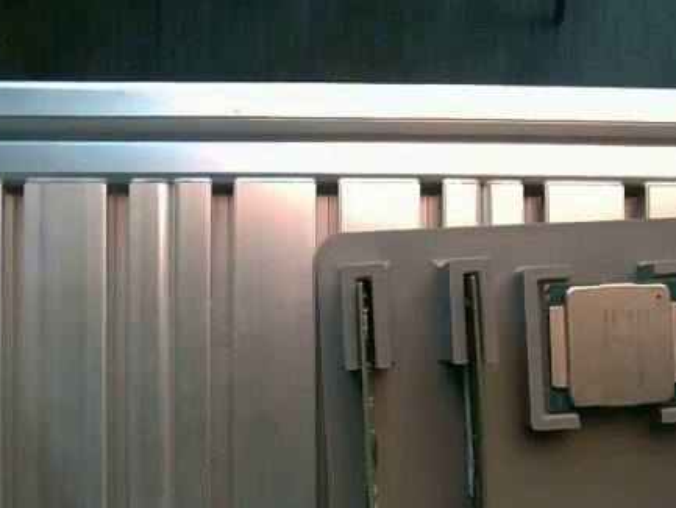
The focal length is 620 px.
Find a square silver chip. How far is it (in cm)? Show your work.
Pixel: (619, 322)
Opposite edges: (617, 283), (622, 405)
Apparent size = √((622 − 617)² + (405 − 283)²) = 122 px
True size ≈ 4.3 cm
Depth = focal length × true size / apparent size = 620 × 4.3 / 122 = 21.9 cm
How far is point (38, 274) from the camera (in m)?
0.234
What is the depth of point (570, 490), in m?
0.229
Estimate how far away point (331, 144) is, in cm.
23.9
